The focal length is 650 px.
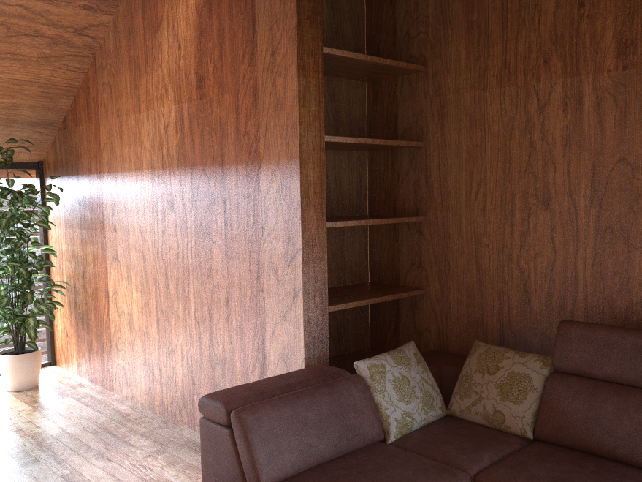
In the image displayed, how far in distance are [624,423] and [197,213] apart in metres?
2.21

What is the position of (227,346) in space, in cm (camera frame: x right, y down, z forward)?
(-47, 53, 327)

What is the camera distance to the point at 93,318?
14.7 feet

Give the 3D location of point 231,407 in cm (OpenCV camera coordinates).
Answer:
(-32, 59, 228)

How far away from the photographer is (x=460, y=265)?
10.5 feet

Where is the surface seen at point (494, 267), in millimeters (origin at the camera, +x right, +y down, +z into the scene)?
(823, 125, 3044)

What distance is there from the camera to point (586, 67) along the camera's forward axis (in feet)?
8.70

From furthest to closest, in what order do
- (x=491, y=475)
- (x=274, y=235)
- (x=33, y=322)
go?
(x=33, y=322) > (x=274, y=235) > (x=491, y=475)

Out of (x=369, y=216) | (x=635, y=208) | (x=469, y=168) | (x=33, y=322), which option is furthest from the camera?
(x=33, y=322)

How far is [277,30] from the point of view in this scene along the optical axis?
2807 mm

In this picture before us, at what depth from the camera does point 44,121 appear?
4569 mm

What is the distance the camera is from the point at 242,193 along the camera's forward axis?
3.08 meters

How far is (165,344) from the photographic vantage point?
148 inches

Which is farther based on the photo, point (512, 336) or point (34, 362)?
point (34, 362)

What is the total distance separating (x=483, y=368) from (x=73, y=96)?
3.28 meters

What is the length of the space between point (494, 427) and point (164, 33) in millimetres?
2584

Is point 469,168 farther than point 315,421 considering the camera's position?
Yes

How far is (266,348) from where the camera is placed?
3019mm

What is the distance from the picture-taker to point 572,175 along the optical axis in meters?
2.72

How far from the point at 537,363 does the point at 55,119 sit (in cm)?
362

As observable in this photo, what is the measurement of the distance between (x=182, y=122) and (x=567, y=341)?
7.17 feet

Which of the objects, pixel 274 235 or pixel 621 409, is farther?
pixel 274 235

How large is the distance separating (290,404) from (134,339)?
200 cm
